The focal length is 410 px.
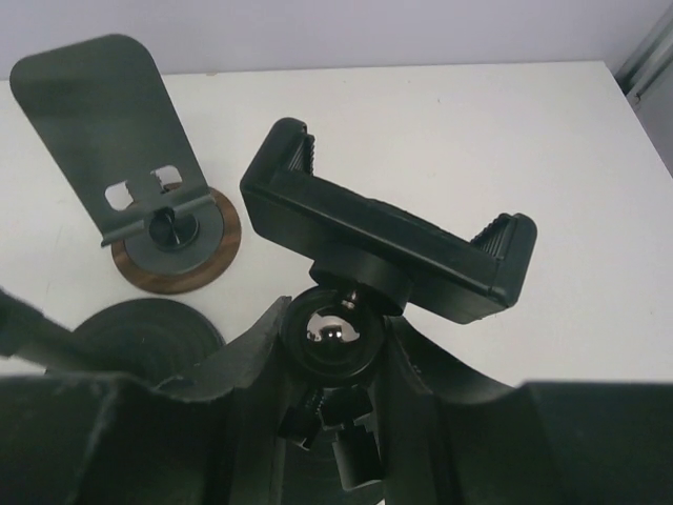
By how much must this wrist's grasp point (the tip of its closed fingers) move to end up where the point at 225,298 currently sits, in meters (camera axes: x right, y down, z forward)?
(-0.078, 0.011, 0.140)

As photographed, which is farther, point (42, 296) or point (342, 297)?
point (42, 296)

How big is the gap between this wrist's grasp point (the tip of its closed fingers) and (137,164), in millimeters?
155

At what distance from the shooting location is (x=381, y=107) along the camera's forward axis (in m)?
0.378

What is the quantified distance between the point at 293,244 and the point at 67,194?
0.292m

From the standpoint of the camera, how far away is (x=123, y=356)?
24.8 cm

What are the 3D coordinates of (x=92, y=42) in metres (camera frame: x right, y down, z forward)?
(-0.120, -0.105, 0.198)

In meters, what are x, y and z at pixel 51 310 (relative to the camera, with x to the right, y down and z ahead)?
(-0.197, 0.036, 0.279)

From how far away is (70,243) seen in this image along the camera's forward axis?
0.993ft

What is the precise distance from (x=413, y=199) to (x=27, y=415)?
1.050ft

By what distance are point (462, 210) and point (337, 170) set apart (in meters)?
0.108

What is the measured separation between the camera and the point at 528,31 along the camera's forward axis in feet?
1.259

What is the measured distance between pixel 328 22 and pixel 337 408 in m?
0.355

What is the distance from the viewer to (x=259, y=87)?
0.383m

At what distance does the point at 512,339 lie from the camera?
0.286m

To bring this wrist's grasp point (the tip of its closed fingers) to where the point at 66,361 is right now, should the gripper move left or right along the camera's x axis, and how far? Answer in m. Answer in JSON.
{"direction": "left", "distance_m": 0.115}

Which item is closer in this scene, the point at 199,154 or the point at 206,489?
the point at 206,489

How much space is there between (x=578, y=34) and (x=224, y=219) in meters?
0.379

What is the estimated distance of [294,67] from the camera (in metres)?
0.400

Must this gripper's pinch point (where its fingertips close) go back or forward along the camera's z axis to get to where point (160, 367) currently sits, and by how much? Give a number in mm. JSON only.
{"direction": "forward", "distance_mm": 99}

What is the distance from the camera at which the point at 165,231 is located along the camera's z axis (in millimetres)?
293

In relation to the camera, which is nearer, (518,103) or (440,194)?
(440,194)

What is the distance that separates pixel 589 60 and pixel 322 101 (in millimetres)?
286

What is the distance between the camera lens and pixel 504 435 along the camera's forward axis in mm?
33

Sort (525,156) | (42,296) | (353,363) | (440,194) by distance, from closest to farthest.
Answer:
1. (353,363)
2. (42,296)
3. (440,194)
4. (525,156)

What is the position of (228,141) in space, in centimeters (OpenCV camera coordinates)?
(-9.4, -10.0, 35.3)

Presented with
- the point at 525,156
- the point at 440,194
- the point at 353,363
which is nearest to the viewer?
the point at 353,363
